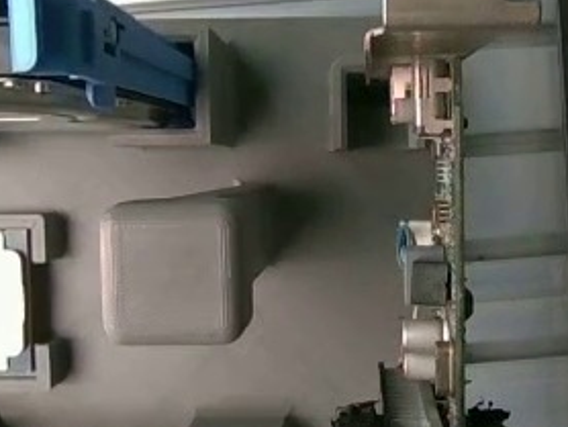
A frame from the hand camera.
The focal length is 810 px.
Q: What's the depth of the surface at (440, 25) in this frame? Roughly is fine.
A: 12 cm
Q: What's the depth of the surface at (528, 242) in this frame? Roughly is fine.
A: 30 cm
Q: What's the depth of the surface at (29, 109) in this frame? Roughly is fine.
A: 18 cm
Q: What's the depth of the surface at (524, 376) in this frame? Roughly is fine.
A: 30 cm
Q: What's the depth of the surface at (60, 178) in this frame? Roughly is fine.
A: 31 cm
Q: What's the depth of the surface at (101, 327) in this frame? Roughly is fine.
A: 31 cm
